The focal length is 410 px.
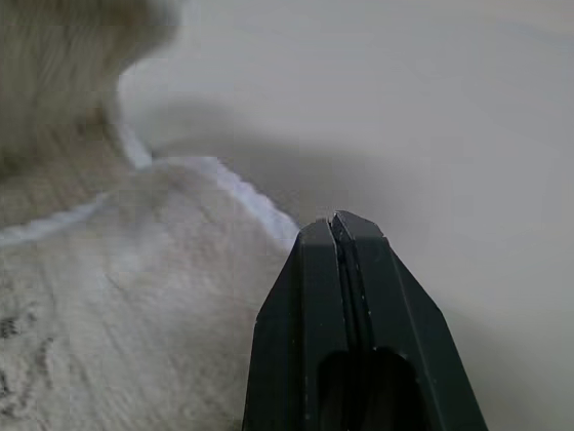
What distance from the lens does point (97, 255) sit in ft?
0.413

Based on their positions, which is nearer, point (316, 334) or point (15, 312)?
point (316, 334)

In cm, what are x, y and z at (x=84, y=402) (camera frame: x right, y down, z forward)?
(-5.1, 4.7, 10.4)

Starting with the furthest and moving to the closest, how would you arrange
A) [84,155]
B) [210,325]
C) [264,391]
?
[84,155]
[210,325]
[264,391]

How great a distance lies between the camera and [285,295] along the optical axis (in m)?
0.070

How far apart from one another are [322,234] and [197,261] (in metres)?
0.048

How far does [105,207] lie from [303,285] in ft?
0.316

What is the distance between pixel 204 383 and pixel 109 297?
0.129 ft

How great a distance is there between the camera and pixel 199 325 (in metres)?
0.106

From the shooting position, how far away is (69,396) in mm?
106

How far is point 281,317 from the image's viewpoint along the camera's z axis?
6.6cm

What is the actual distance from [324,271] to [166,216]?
0.074 metres

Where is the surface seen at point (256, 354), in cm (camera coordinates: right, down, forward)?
(-0.4, 2.1, 6.1)

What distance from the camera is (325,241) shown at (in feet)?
0.256

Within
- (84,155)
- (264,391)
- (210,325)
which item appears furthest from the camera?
(84,155)

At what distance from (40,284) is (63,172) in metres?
0.047

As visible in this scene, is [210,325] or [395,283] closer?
[395,283]

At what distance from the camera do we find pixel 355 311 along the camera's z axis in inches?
2.57

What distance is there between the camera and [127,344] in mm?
108

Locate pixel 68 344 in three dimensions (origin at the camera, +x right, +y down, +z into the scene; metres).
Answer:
(-0.060, 0.035, 0.112)

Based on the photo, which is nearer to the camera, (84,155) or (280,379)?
(280,379)

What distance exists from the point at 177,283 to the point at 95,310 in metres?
0.024

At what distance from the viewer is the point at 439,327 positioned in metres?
0.064
